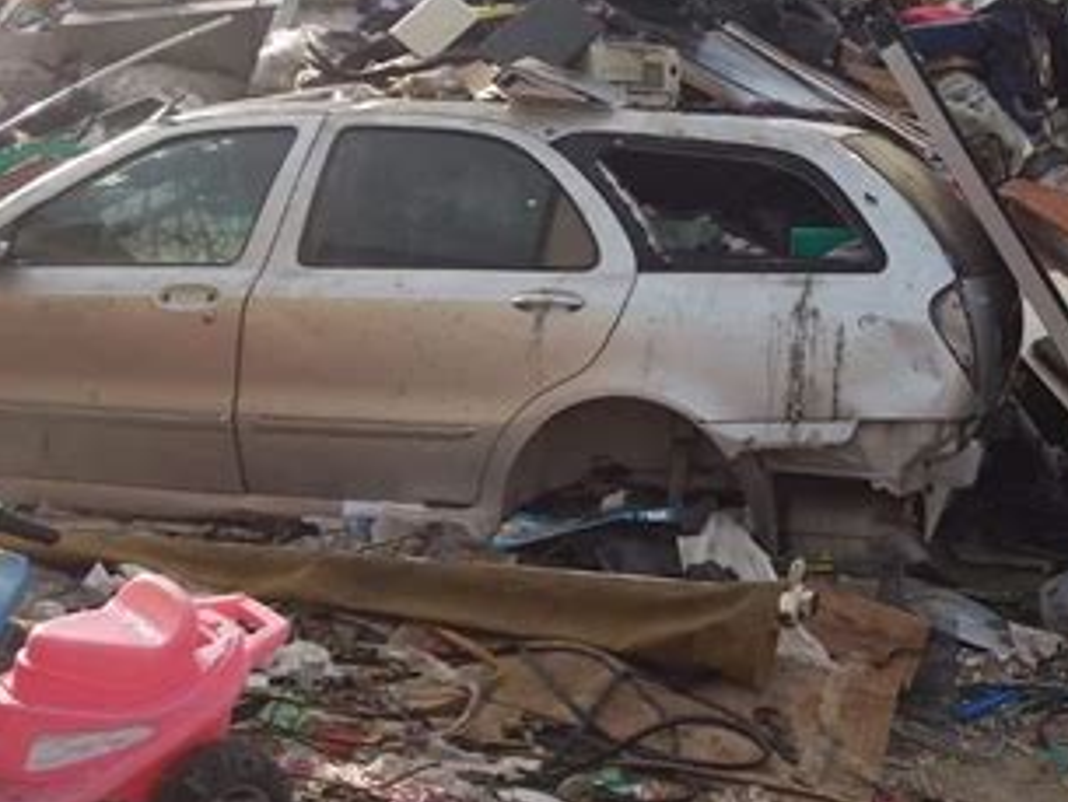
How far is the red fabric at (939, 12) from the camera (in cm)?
845.3
